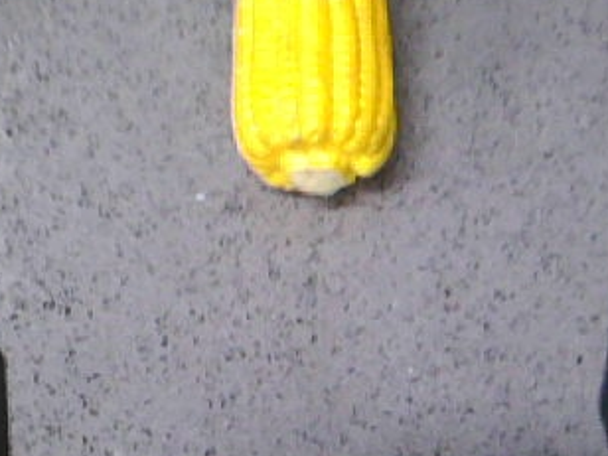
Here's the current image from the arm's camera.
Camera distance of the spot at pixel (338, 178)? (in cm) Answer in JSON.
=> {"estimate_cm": 29.3}
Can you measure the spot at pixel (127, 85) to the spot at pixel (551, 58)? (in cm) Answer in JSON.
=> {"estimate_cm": 15.0}
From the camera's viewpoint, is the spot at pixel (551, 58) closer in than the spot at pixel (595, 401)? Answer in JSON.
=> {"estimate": false}
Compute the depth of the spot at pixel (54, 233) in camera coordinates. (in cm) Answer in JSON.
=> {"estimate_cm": 31.3}
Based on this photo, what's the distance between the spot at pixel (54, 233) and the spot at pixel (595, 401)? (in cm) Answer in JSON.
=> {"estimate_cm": 17.1}
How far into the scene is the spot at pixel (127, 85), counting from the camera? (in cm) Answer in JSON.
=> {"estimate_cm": 33.9}
